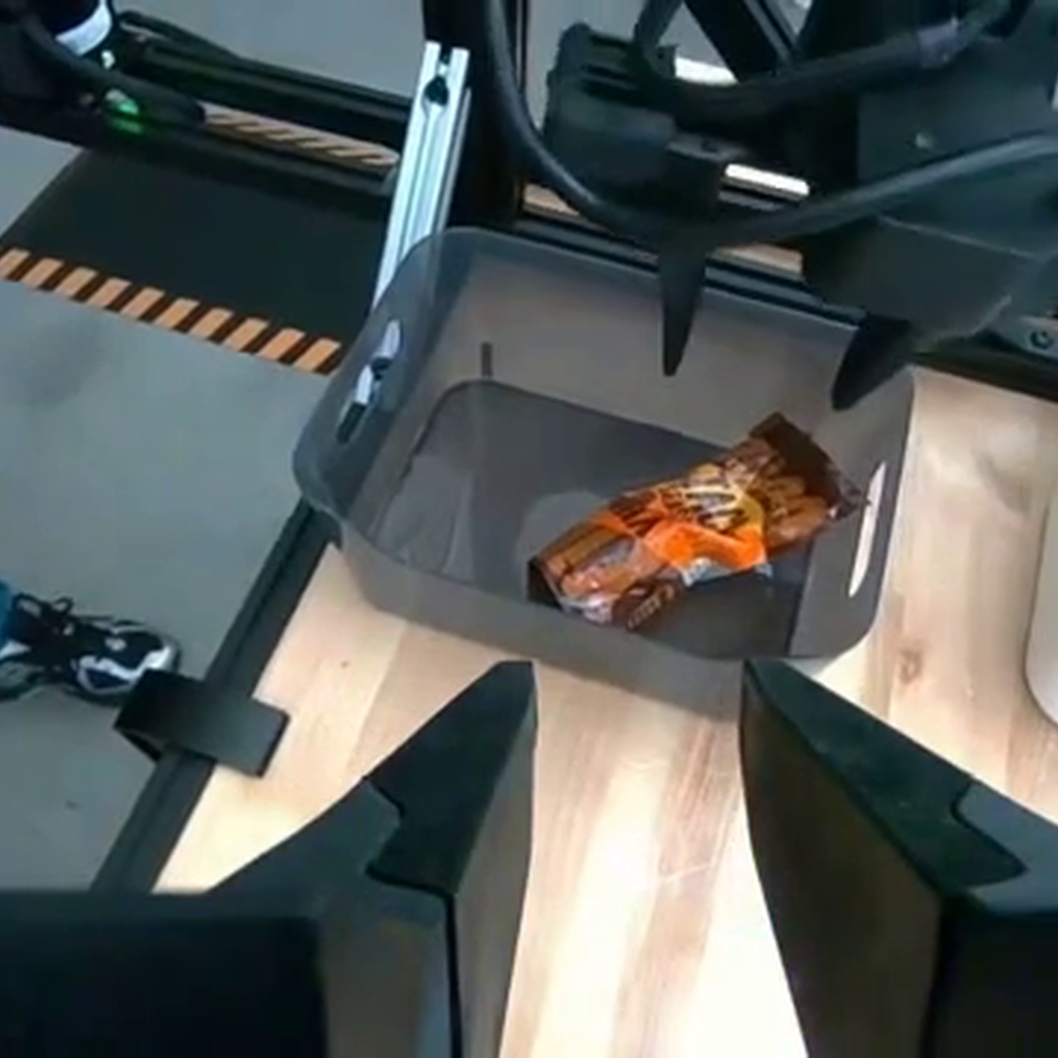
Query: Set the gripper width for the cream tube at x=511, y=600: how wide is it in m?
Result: no cream tube in view
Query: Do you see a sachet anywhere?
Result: yep
